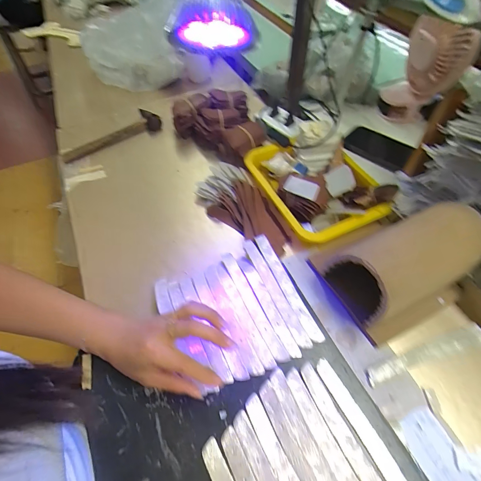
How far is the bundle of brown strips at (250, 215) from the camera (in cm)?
53.8
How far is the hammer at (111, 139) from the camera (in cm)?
68.8
